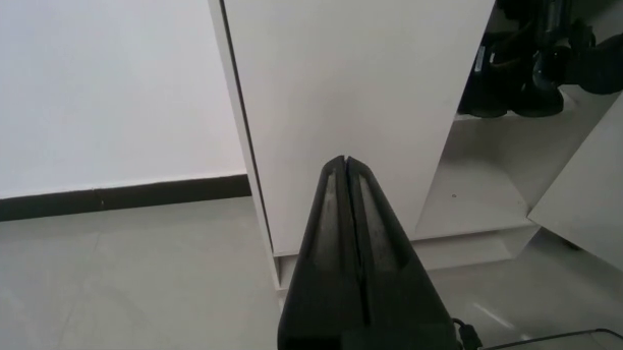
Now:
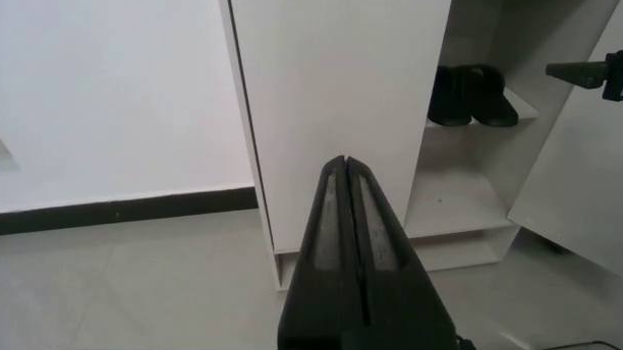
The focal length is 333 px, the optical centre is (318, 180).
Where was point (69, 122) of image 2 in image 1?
[38, 103]
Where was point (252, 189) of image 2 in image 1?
[247, 178]
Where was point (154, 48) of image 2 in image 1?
[130, 18]
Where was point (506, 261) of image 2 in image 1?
[520, 258]
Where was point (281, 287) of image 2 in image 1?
[280, 286]
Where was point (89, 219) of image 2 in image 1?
[71, 207]
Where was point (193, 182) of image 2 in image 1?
[184, 169]
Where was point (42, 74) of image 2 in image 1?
out of view
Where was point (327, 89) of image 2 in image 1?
[337, 81]
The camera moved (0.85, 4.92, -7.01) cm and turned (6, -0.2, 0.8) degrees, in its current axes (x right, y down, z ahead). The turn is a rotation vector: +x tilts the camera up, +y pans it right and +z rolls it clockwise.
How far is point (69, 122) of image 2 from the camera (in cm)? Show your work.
Match in image 1: (38, 103)
Lens distortion: small
Corrected for the turn = (38, 103) rotated by (-6, 0.2, -0.8) degrees = (44, 143)
Shift in x = 44 − 69 = -25 px
Pixels from centre = 44 − 318 = -274 px
Depth = (focal length × move right − pixels from centre × move ahead) ÷ shift = (333 × 0.85 − (-274) × (-7.01)) ÷ (-25) = (283.05 − 1920.74) ÷ (-25) = -1637.69 ÷ (-25) = 65.5 cm
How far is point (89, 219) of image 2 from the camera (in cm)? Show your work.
Match in image 1: (71, 207)
Lens distortion: small
Corrected for the turn = (71, 207) rotated by (-6, 0.2, -0.8) degrees = (70, 246)
Shift in y = 246 − 219 = 27 px
Pixels from centre = 246 − 180 = 66 px
Depth = (focal length × move down − pixels from centre × move ahead) ÷ shift = (333 × 4.92 − 66 × (-7.01)) ÷ 27 = (1638.36 − (-462.66)) ÷ 27 = 2101.02 ÷ 27 = 77.8 cm
